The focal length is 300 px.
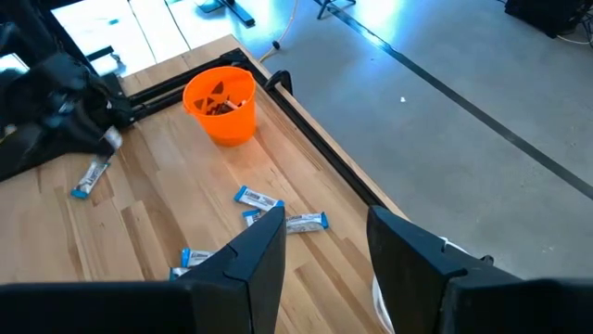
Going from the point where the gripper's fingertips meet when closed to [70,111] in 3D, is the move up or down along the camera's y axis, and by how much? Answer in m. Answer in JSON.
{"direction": "up", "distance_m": 0.092}

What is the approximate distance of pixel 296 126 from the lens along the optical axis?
695 mm

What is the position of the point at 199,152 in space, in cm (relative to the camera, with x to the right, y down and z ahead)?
(-22.9, -3.2, 66.7)

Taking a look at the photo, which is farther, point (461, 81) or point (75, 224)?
point (461, 81)

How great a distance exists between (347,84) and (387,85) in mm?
265

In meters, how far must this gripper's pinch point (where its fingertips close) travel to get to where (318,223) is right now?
0.44

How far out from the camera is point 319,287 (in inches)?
19.69

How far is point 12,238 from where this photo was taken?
1.858 ft

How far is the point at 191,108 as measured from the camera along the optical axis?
0.61m

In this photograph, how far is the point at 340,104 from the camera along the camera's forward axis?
1.94m

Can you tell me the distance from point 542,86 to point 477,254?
133.1cm

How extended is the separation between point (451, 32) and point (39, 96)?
262.6cm

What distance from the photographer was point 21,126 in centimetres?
33.7

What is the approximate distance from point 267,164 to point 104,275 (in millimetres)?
356

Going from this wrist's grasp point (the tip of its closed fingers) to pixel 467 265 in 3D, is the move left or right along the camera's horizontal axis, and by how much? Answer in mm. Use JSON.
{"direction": "right", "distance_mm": 24}

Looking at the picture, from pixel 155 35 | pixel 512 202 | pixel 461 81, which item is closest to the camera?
pixel 512 202

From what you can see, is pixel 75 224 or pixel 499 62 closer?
pixel 75 224

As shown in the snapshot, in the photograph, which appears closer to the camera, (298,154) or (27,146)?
(27,146)

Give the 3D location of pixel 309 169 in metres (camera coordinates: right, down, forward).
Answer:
(0.013, 0.005, 0.630)

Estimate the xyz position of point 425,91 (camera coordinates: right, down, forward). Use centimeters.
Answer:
(80.7, -49.5, 196.6)

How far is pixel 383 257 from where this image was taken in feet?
0.29

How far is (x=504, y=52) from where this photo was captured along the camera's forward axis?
215.3cm

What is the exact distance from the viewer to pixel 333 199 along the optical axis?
1.936ft

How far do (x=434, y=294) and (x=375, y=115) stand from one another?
188.6 centimetres

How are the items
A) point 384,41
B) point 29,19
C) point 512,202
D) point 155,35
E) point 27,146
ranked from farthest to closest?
point 155,35
point 384,41
point 512,202
point 29,19
point 27,146

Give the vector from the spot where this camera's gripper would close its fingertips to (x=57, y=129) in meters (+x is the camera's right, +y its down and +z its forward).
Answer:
(-0.323, -0.066, 0.269)

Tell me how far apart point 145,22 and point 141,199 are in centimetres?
255.9
